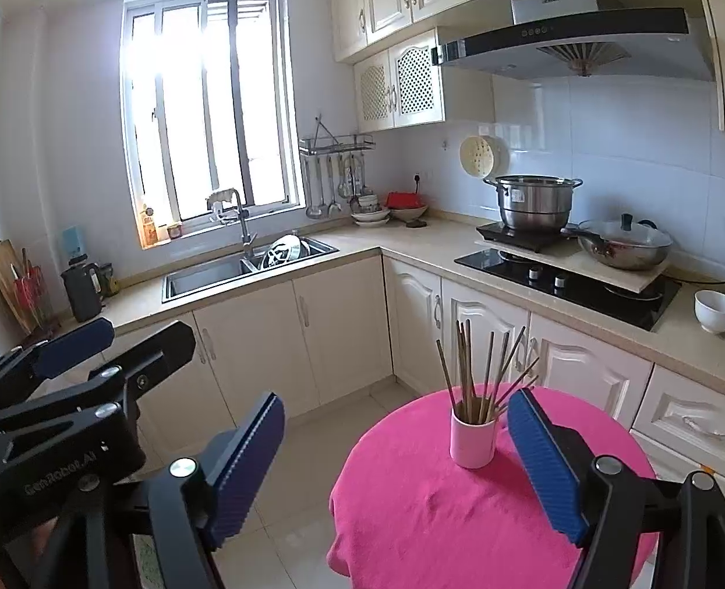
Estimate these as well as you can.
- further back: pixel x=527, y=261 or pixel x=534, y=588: Pixel x=527, y=261
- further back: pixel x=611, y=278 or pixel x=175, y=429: Pixel x=175, y=429
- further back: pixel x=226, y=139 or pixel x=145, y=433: Pixel x=226, y=139
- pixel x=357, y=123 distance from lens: 1.95m
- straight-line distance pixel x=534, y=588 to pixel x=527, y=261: 1.07m
